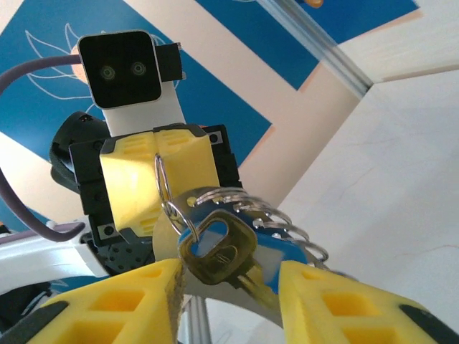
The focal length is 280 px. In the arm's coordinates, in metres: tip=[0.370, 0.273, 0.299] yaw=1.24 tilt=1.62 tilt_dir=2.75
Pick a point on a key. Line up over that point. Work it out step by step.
Key: at (228, 261)
Where the gripper would land: (232, 272)
Gap right in the image ≈ 0.000 m
Gap up in the image ≈ 0.003 m
Image right, in the arm's axes = (cos(yaw), sin(yaw)) = (cos(1.24), sin(1.24)) = (0.325, 0.946)
Image up, in the arm's axes = (-sin(yaw), cos(yaw)) = (-0.946, 0.325)
Move = gap right × image right + gap up × image up = 0.000 × (0.325, 0.946) + 0.003 × (-0.946, 0.325) = (-0.003, 0.001) m
Goal = tip + move = (0.370, 0.273) + (-0.003, 0.001) = (0.367, 0.274) m
Length of the move = √((-0.003)² + 0.001²) = 0.003 m
Lined up already (within 0.02 m)? 0.003 < 0.02, so yes
